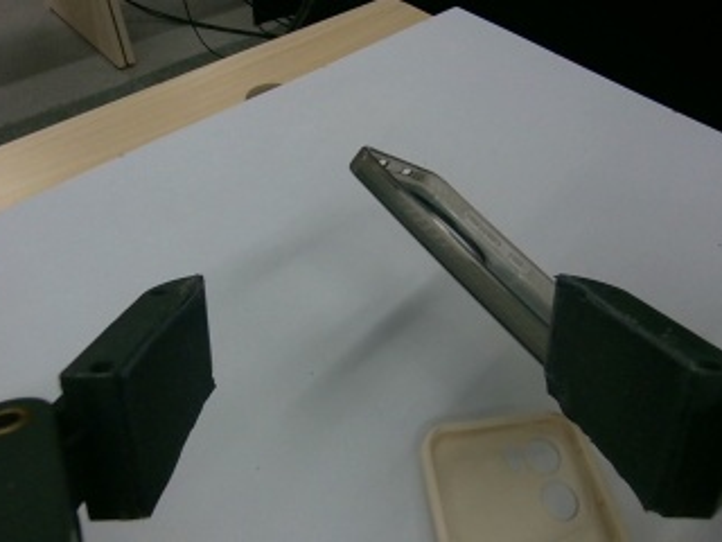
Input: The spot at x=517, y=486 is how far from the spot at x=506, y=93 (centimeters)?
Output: Approximately 34 centimeters
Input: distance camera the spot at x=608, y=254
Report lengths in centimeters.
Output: Approximately 33 centimeters
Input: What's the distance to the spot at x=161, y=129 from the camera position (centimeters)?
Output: Approximately 41 centimeters
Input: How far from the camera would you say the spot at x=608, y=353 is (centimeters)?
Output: Approximately 8 centimeters
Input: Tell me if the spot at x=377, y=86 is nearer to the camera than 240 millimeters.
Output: No
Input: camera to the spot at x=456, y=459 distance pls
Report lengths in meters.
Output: Approximately 0.24 meters
